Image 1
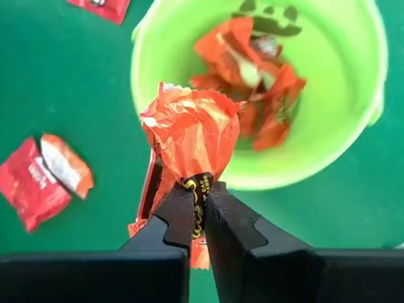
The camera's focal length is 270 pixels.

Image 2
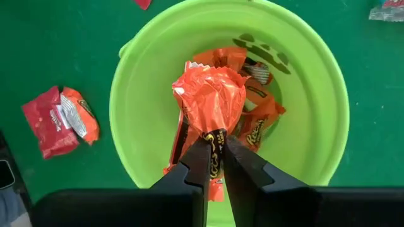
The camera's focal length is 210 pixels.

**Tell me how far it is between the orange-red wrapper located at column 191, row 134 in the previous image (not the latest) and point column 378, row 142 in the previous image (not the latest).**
approximately 23.1 centimetres

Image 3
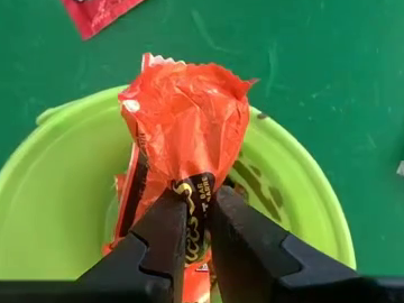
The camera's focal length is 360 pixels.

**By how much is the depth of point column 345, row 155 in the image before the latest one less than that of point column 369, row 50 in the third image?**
5.1 centimetres

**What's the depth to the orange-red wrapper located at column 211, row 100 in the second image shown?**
approximately 10.6 centimetres

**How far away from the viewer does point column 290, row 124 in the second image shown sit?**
approximately 17.3 centimetres

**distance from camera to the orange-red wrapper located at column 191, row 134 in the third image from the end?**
approximately 10.4 centimetres

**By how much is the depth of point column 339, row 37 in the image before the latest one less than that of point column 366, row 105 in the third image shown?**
5.8 centimetres

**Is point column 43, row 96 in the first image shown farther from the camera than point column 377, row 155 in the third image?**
yes

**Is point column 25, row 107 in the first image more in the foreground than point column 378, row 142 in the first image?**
no

